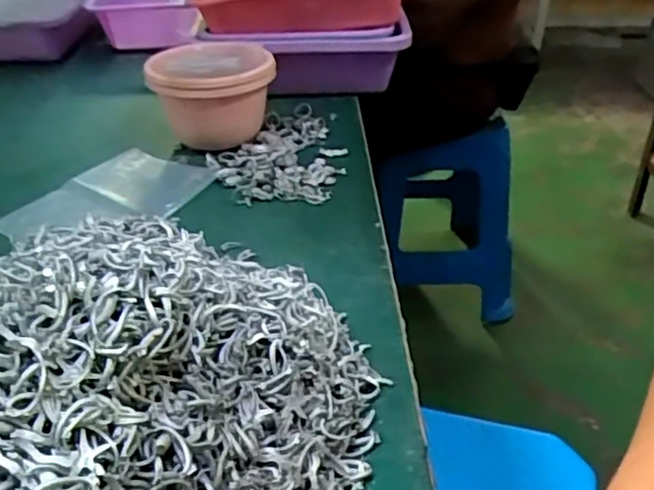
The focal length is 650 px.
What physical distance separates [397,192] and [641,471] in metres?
1.182

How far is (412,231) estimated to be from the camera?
1.809 m

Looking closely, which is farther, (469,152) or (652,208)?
(652,208)

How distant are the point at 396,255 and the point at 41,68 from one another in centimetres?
81.0

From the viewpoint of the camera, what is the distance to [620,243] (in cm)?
182.1

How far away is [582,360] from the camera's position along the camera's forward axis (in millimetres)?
1472

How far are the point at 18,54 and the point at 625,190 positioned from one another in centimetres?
163.2

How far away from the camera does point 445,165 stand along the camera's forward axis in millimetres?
1433

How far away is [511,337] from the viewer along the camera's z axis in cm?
150.0

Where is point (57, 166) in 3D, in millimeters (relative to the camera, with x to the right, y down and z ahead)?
(-323, -94, 776)

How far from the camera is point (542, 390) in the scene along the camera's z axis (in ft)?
4.610

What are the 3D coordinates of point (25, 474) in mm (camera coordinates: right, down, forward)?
(-135, 103, 291)

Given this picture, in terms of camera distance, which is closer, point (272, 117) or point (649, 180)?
point (272, 117)

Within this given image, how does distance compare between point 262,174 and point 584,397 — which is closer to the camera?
point 262,174

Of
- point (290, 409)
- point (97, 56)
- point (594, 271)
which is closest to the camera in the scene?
point (290, 409)

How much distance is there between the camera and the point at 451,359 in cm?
147.1

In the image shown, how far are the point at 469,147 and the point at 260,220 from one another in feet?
2.745

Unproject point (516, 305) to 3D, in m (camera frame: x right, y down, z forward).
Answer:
(0.449, 0.144, 1.540)

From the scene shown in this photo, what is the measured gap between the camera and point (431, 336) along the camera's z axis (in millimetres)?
1491

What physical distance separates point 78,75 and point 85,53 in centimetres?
8.3

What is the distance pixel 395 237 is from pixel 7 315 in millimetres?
1181

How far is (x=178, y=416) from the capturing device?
1.169 ft

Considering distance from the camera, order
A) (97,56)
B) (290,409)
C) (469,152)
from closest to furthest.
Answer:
(290,409), (97,56), (469,152)
